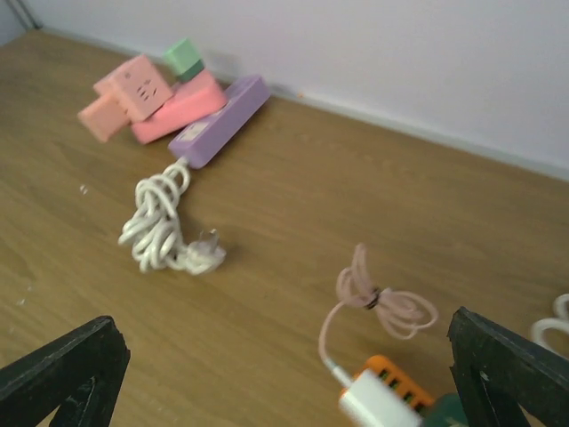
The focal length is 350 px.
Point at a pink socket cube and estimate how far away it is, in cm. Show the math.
Location: (137, 84)
Edges: (118, 103), (158, 71)
Apparent size = sqrt((158 - 118)^2 + (103 - 71)^2) = 51 px
Real size: about 6.4 cm
Distance from the camera = focal length * real size / apparent size = 350 * 6.4 / 51 = 43.9 cm
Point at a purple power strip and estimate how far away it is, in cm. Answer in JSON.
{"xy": [198, 142], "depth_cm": 40.7}
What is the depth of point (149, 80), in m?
0.43
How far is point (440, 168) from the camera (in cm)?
40.6
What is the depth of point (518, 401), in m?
0.07
